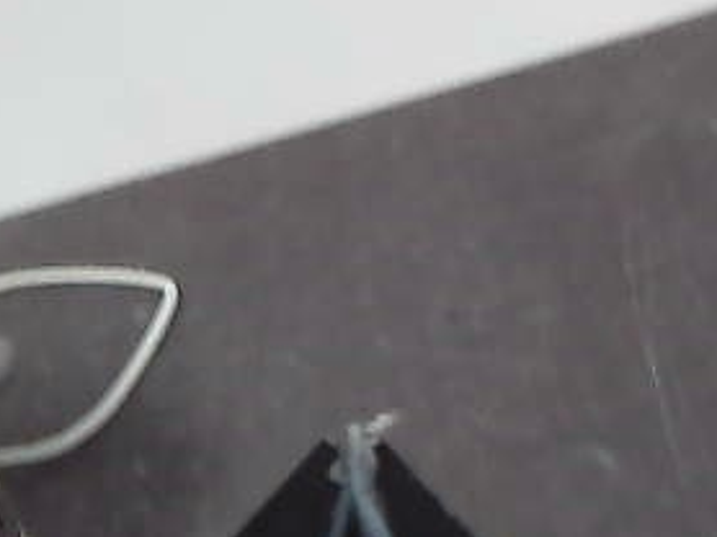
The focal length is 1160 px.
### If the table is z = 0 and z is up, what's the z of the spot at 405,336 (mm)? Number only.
0

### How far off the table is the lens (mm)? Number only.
339

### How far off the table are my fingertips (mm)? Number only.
251

